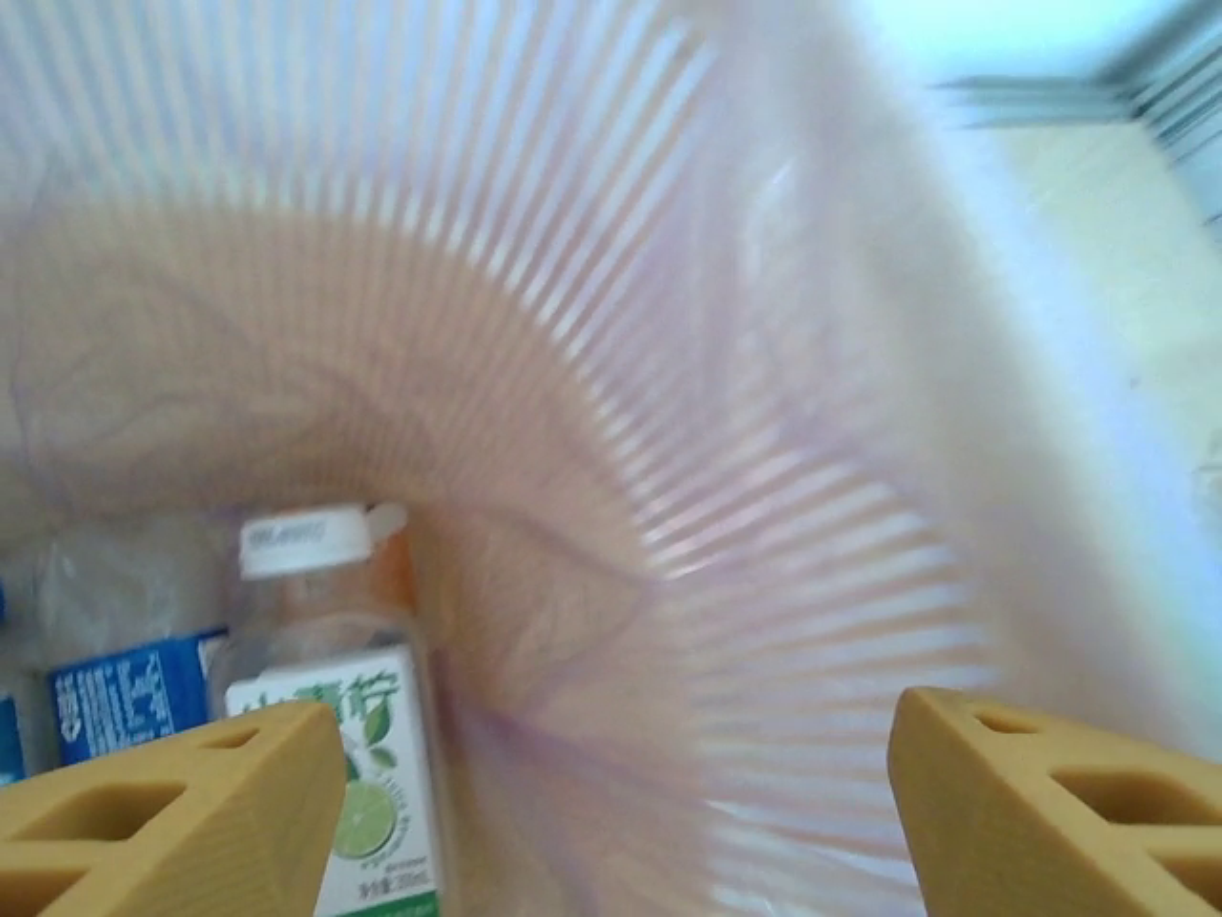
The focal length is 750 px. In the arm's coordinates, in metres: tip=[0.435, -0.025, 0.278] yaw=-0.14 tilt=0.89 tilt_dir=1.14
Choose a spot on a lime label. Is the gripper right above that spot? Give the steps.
Lime label: pixel (373, 812)
Spot straight below the gripper: (432, 742)
Error right in the picture ~ -0.016 m
Error up in the picture ~ -0.021 m
Picture right, in the arm's axes = (cos(yaw), sin(yaw)) = (cos(-0.14), sin(-0.14)) = (0.990, -0.140)
Picture up, in the arm's axes = (-sin(yaw), cos(yaw)) = (0.140, 0.990)
Move = error right * picture right + error up * picture up = -0.016 * (0.990, -0.140) + (-0.021) * (0.140, 0.990) = (-0.019, -0.019) m
Goal = tip + move = (0.435, -0.025) + (-0.019, -0.019) = (0.416, -0.044) m
Distance to move = sqrt((-0.019)**2 + (-0.019)**2) = 0.027 m
Lined up (within 0.02 m)? 0.027 >= 0.02, so no
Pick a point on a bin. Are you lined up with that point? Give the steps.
Bin: pixel (764, 478)
Spot straight below the gripper: (432, 742)
Error right in the picture ~ 0.045 m
Error up in the picture ~ 0.050 m
Picture right, in the arm's axes = (cos(yaw), sin(yaw)) = (cos(-0.14), sin(-0.14)) = (0.990, -0.140)
Picture up, in the arm's axes = (-sin(yaw), cos(yaw)) = (0.140, 0.990)
Move = error right * picture right + error up * picture up = 0.045 * (0.990, -0.140) + 0.050 * (0.140, 0.990) = (0.052, 0.043) m
Goal = tip + move = (0.435, -0.025) + (0.052, 0.043) = (0.487, 0.018) m
Distance to move = sqrt(0.052**2 + 0.043**2) = 0.067 m
Lined up (within 0.02 m)? 0.067 >= 0.02, so no
